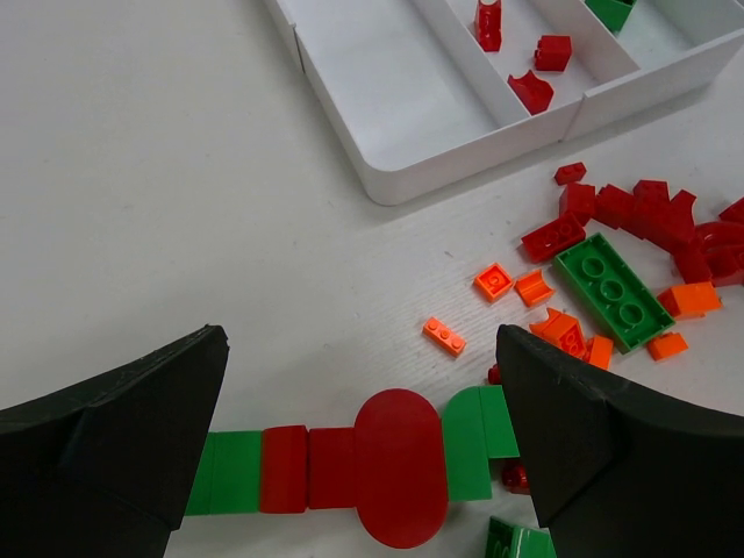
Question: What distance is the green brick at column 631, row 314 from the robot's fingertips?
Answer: 6.9 inches

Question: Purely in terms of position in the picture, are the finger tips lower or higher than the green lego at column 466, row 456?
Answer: higher

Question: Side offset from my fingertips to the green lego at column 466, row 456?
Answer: 1.8 inches right

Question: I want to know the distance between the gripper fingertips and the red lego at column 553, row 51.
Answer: 10.5 inches

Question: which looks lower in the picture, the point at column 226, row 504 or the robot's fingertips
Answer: the point at column 226, row 504

